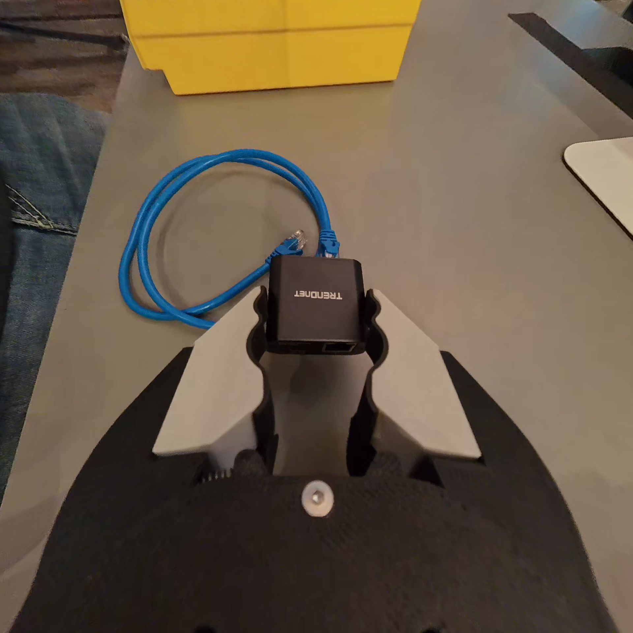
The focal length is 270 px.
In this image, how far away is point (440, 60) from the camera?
1.170 ft

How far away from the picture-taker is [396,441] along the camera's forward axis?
6.7cm

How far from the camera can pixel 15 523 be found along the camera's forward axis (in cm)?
13.3

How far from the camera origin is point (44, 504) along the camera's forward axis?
13.7 cm

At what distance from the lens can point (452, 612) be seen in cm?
3.8

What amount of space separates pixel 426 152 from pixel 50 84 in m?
2.51

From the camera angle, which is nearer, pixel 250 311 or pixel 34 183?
pixel 250 311

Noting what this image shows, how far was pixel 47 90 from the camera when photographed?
1.58 m

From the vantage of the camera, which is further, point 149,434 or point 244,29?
point 244,29

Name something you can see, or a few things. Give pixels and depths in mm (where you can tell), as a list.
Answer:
- small black switch (313,308): 135 mm
- grey table (445,239): 220 mm
- white flat slab (603,171): 255 mm
- blue ethernet cord (143,239)

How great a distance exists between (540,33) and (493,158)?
13.19 inches

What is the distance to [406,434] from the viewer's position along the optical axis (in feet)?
0.21

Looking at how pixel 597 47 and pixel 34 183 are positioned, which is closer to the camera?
pixel 34 183

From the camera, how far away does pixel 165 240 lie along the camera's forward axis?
0.22 meters

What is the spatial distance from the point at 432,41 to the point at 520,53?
0.12 metres

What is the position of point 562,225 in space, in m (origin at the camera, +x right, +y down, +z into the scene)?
(0.212, -0.079, 0.229)

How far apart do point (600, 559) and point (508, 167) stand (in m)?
0.30

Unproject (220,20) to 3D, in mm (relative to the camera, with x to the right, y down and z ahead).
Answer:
(-91, -282, 253)
